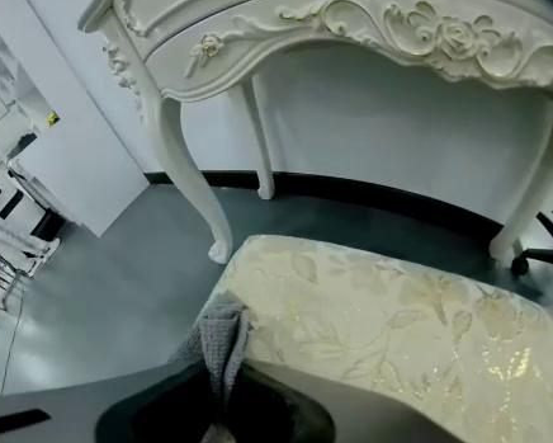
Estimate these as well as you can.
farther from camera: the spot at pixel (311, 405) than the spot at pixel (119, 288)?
No

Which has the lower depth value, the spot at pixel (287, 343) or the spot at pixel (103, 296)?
The spot at pixel (287, 343)

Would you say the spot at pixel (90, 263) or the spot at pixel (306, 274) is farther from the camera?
The spot at pixel (90, 263)

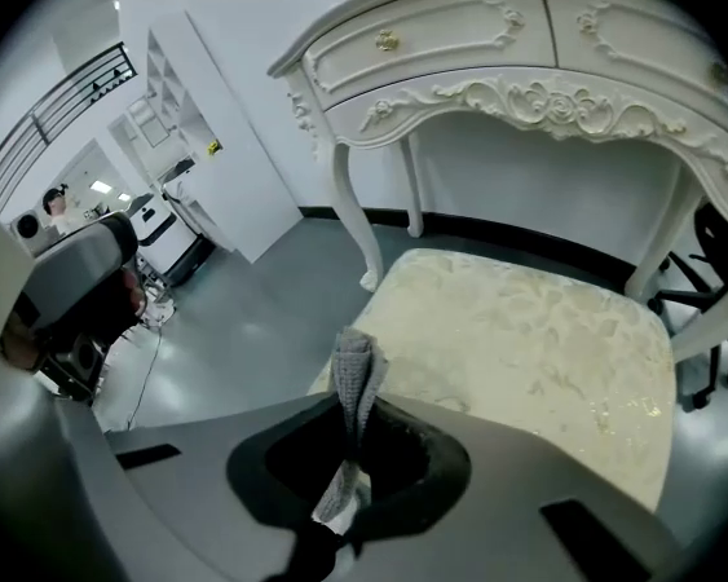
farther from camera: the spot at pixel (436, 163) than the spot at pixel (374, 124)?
Yes

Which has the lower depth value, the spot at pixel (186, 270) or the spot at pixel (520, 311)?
The spot at pixel (520, 311)

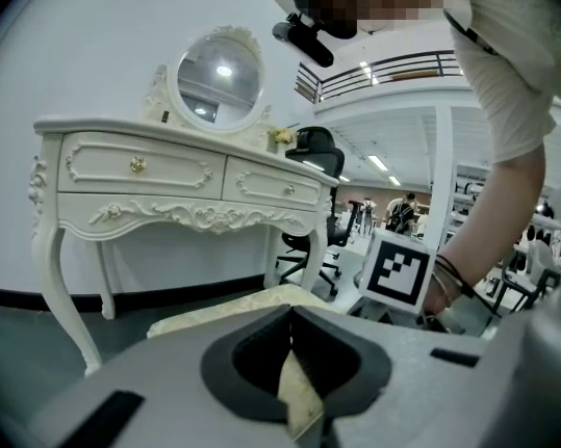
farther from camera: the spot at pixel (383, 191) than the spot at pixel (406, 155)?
Yes

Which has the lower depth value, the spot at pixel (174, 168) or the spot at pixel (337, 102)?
The spot at pixel (174, 168)

